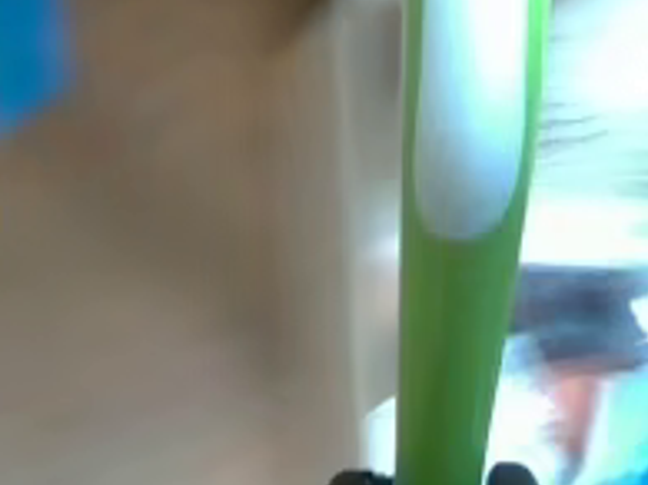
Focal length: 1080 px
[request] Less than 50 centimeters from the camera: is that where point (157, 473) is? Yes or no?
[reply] Yes.
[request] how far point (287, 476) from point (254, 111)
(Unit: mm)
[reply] 108 millimeters.
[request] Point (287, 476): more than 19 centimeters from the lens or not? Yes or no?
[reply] Yes.
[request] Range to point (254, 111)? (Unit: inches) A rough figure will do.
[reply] 13 inches.
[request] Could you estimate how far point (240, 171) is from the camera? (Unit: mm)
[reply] 326 millimeters.
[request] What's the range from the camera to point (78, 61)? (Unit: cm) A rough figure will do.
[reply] 32 centimeters.
